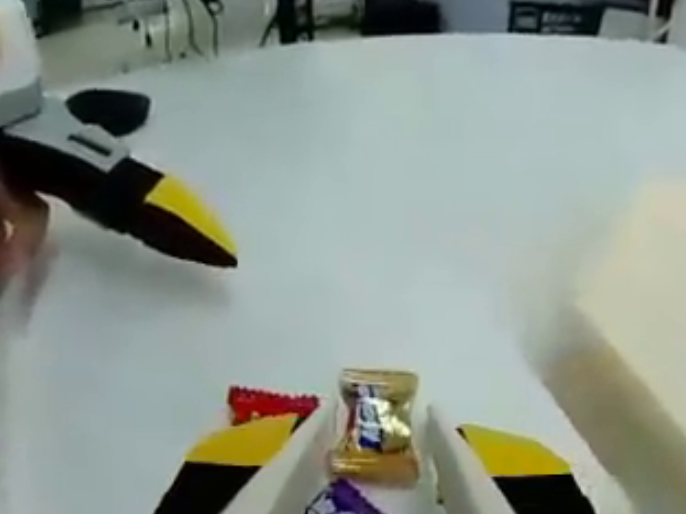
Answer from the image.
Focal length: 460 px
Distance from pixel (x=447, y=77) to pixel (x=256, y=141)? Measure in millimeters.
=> 235 millimeters
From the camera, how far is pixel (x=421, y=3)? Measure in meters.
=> 2.418 meters
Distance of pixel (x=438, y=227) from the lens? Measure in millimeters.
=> 243 millimeters
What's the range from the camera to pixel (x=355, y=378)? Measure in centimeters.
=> 16.1 centimeters
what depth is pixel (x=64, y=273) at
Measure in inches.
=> 8.5 inches
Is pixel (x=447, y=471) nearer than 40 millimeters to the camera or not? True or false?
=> false
